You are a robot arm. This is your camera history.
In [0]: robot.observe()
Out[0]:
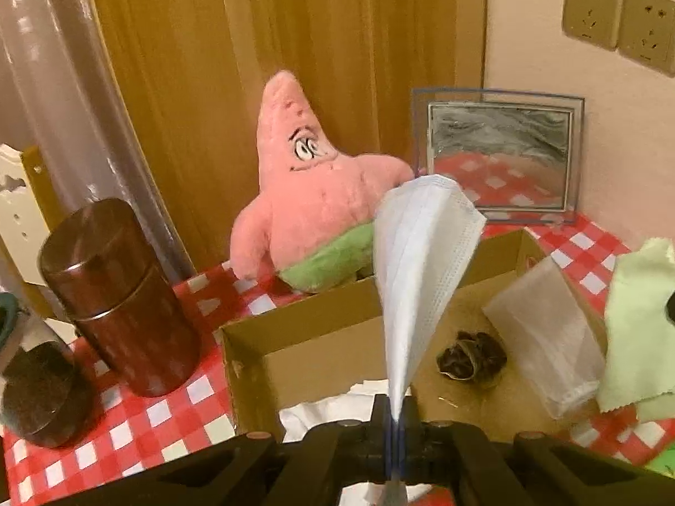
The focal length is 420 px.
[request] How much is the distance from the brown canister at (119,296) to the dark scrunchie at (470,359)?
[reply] About 12.8 in.
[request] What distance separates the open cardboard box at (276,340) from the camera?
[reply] Its depth is about 16.2 in.
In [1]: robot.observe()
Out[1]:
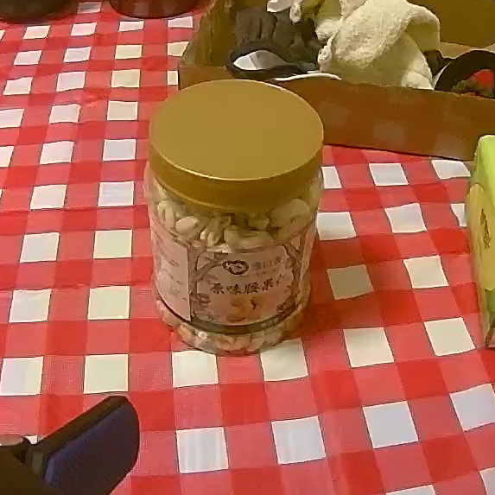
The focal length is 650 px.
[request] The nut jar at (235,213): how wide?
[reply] About 3.6 in, judging by the image.
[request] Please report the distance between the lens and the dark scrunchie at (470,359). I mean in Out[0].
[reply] About 14.9 in.
